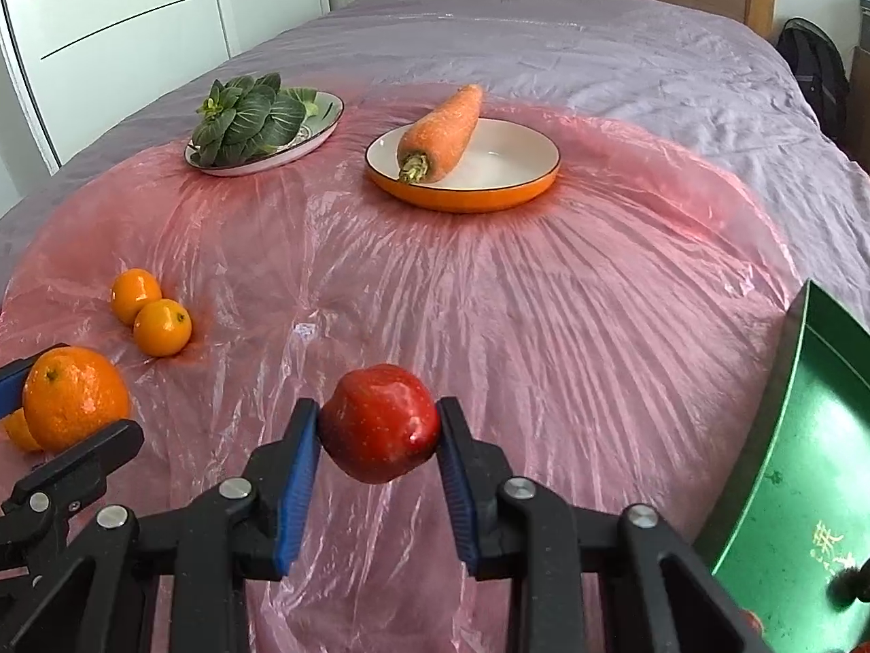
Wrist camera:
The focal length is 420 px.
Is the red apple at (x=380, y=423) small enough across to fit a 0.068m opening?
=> yes
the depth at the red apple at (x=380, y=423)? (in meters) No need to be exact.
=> 0.10m
